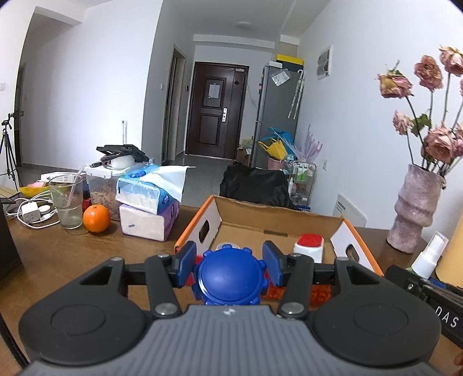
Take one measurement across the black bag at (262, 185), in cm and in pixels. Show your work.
Actual size: about 47.6 cm
Edge pixels: (223, 179), (287, 190)
Size in the image = sqrt((287 - 223)^2 + (190 - 179)^2) = 65 px
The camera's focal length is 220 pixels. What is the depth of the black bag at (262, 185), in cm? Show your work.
Depth = focal length * actual size / size in the image = 220 * 47.6 / 65 = 161.1 cm
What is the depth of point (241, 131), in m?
4.572
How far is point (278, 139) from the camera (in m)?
2.604
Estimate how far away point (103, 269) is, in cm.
8.1
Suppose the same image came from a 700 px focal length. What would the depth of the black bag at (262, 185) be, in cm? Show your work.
Depth = focal length * actual size / size in the image = 700 * 47.6 / 65 = 512.6 cm
